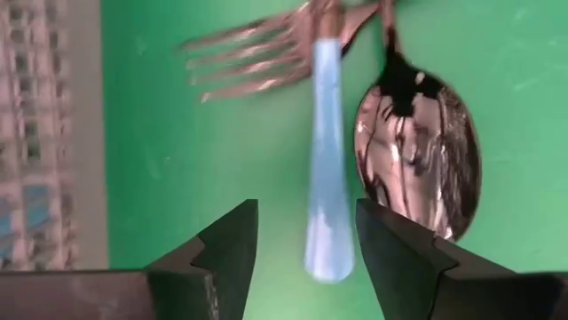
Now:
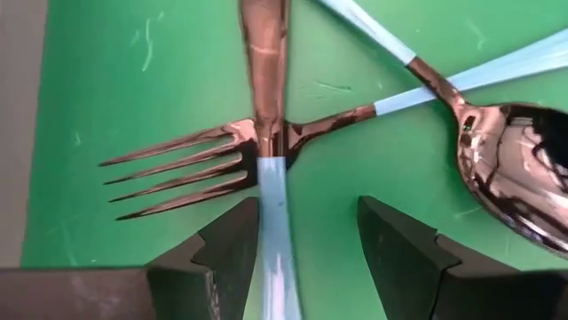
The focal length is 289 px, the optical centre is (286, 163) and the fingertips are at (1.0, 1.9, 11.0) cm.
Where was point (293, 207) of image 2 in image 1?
[347, 92]
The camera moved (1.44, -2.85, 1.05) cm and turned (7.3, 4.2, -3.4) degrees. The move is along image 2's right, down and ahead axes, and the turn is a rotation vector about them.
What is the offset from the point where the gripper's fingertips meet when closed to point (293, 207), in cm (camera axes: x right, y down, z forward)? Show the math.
Match in image 1: (347, 92)
Lens distortion: small
With the camera's turn undone = (347, 92) rotated by (-7.3, -4.2, 3.4) degrees = (327, 134)
Shift in y = 134 - 207 = -73 px
Pixels from centre = 134 - 163 = -29 px
Depth = (focal length · move down - pixels from centre · move ahead) / shift = (289 · (-2.85) - (-29) · 1.05) / (-73) = (-823.65 - (-30.45)) / (-73) = -793.2 / (-73) = 10.9 cm
Right of the camera = (x - centre x) · depth / focal length = (293 - 286) · 10.9 / 289 = 0.3 cm
Down from the camera = (y - centre y) · depth / focal length = (207 - 163) · 10.9 / 289 = 1.7 cm
From the fingertips = (right, down, depth) - fingertips = (0.3, 1.7, 10.9) - (1.0, 1.9, 11.0) = (-0.7, -0.2, -0.1) cm
Between the fingers? yes
